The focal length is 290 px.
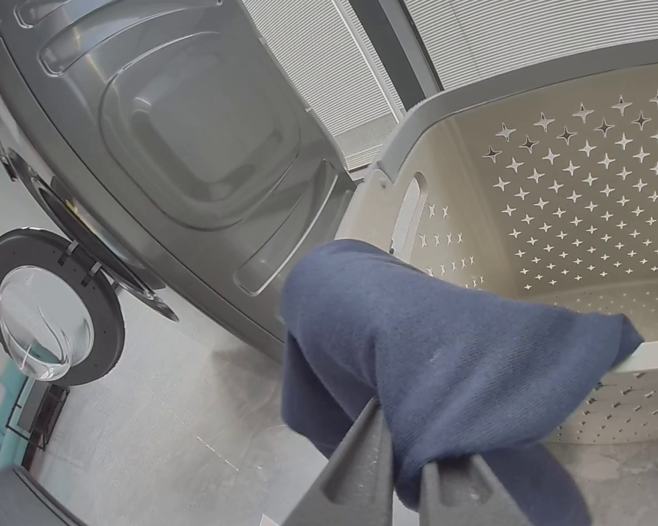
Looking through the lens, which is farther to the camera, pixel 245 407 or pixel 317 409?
pixel 245 407

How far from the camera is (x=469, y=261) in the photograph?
301mm

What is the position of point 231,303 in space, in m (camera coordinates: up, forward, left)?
(-0.054, 0.383, 0.131)

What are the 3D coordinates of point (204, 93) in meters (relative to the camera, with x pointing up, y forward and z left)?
(0.228, 0.356, 0.184)

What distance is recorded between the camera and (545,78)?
0.175 m

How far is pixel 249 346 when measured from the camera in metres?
0.417

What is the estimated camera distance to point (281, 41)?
0.786m

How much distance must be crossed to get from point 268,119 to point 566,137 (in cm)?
41.8

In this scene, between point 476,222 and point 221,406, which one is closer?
point 476,222

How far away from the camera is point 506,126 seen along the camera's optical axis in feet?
0.730

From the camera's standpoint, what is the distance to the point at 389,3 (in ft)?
1.684

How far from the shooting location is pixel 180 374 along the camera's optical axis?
0.950 m

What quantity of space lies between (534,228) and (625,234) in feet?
0.412

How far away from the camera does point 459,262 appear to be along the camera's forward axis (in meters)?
0.284

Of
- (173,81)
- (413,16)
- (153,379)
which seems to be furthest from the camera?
(153,379)

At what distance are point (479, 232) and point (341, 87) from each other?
30.27 inches

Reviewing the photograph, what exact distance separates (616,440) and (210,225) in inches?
21.57
